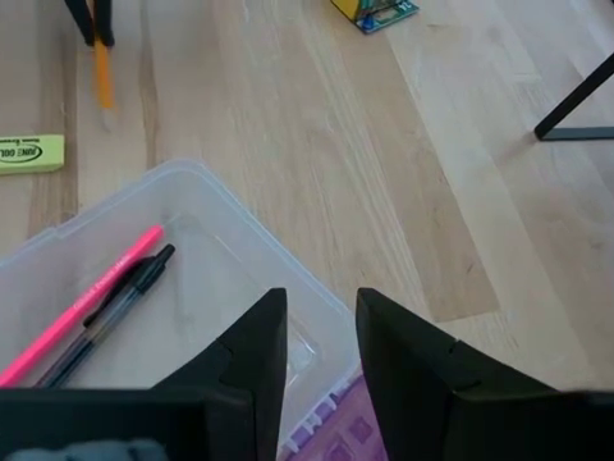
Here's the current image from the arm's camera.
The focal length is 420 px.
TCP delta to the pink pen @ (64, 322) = Left 0.11 m / down 0.05 m / forward 0.07 m.
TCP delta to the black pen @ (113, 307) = Left 0.09 m / down 0.05 m / forward 0.07 m.
